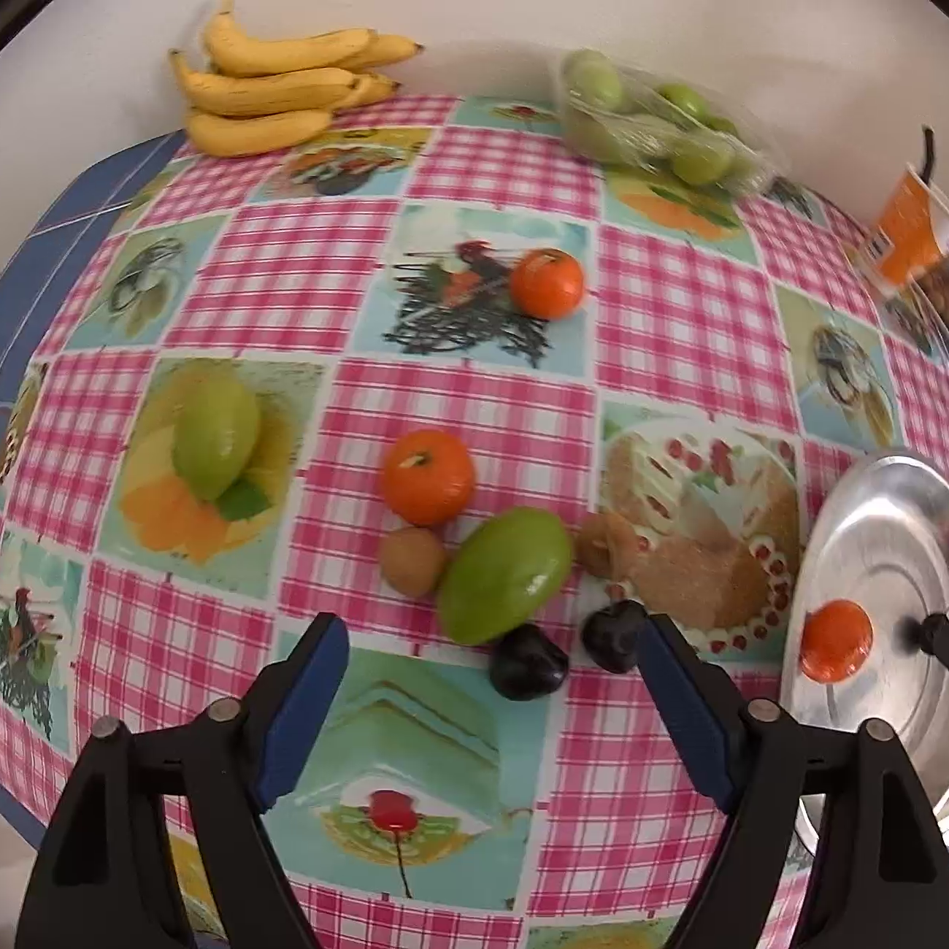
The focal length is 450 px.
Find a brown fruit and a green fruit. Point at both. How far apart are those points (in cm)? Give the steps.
Brown fruit: pixel (412, 558), depth ~ 15.6 cm
Green fruit: pixel (518, 558), depth ~ 14.6 cm
Gap in the image plane ~ 3.7 cm
Depth gap = 15.6 - 14.6 = 1.0 cm
Straight-line distance = sqrt(gap in the image plane**2 + depth gap**2) = sqrt(3.7**2 + 1.0**2) = 3.8 cm
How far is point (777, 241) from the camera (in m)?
0.247
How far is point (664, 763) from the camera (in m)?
0.156
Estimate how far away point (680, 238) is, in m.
0.234
